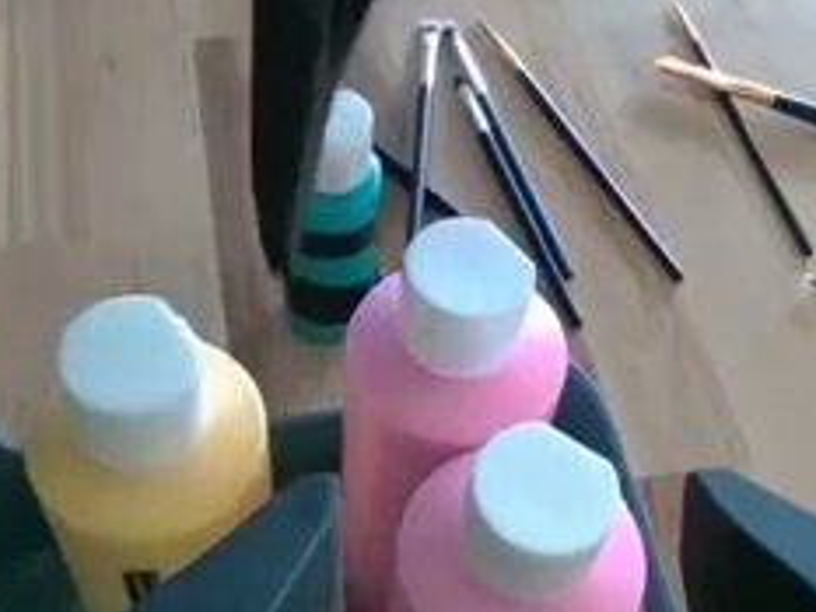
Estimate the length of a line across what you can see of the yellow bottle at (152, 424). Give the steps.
Physical span ~ 4.7 cm
Opposite edges: (44, 506), (237, 361)
Span in pixels = sqrt((237 - 44)**2 + (506 - 361)**2) = 241 px
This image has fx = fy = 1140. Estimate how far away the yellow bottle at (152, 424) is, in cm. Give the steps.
Depth = focal length * physical span / span in pixels = 1140 * 4.7 / 241 = 22.2 cm
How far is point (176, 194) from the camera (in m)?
0.46
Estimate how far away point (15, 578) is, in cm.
34.8
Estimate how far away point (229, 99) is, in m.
0.49
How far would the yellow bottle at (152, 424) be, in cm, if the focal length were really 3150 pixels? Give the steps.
Depth = focal length * physical span / span in pixels = 3150 * 4.7 / 241 = 61.4 cm
